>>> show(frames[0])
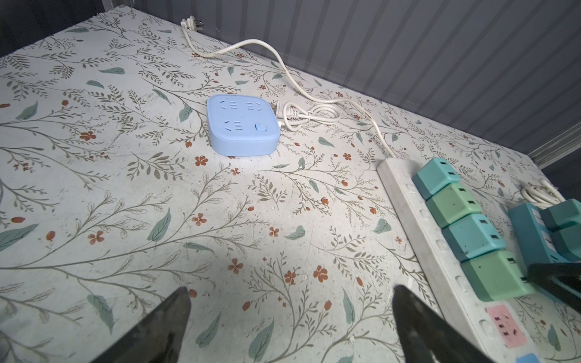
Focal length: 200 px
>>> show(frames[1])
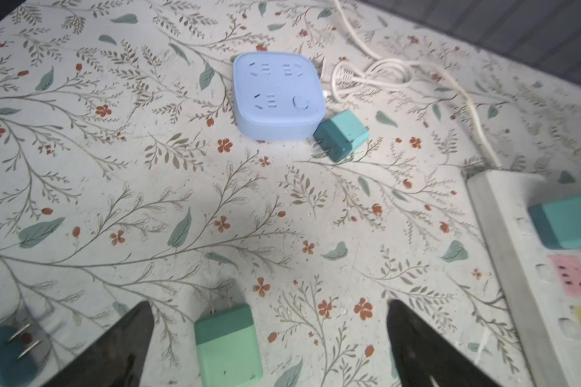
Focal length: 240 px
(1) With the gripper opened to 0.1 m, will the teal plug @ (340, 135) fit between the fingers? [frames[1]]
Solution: Yep.
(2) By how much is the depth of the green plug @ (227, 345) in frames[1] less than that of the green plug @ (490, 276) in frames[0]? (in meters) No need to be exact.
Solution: 0.06 m.
